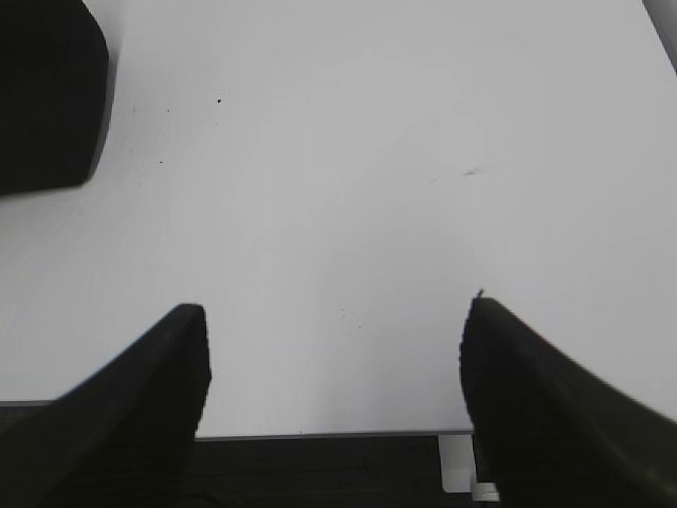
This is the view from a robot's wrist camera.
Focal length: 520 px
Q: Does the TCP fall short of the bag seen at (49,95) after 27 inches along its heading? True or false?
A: false
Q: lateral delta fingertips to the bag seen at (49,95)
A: 8 inches left
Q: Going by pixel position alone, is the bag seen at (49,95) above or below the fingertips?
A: above
